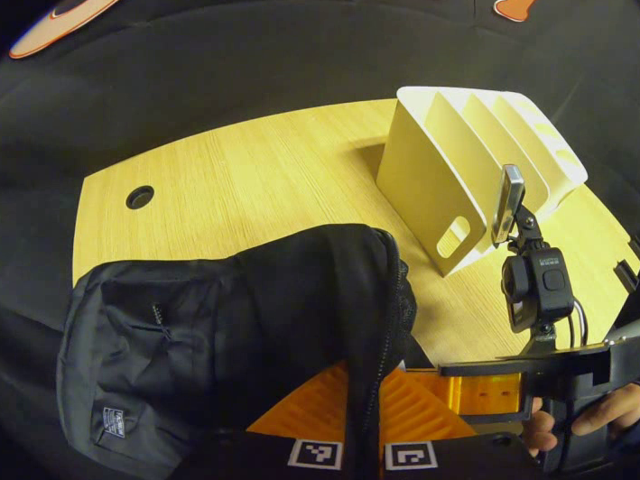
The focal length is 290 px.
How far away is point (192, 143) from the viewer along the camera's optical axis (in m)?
0.505

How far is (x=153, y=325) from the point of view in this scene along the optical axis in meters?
0.272

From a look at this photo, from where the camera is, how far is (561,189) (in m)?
0.384

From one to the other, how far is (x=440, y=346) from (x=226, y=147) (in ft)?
1.688

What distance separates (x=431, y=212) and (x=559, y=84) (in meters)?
0.774

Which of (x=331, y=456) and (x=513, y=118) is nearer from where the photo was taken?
(x=331, y=456)

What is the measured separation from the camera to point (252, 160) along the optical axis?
19.08 inches

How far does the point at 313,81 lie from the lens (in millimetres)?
497

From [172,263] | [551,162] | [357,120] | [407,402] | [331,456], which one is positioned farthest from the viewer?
[357,120]

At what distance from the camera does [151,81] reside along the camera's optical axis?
1.138 feet

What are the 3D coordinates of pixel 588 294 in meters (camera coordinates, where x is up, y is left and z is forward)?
(-0.117, -0.512, 0.366)

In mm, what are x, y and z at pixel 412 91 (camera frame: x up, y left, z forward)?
(239, -121, 341)

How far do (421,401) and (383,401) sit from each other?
1.5 centimetres

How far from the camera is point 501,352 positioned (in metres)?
0.315

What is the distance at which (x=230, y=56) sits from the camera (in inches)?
14.60

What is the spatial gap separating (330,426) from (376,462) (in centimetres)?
2.4

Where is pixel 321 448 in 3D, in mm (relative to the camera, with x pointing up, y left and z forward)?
(-69, 2, 64)

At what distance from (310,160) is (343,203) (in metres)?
0.121

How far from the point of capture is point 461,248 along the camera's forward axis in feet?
1.066

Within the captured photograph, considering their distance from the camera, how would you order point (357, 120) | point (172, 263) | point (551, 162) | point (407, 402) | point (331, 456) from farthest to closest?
point (357, 120), point (551, 162), point (172, 263), point (407, 402), point (331, 456)

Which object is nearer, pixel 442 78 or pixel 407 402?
pixel 407 402

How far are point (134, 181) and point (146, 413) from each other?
43.4cm
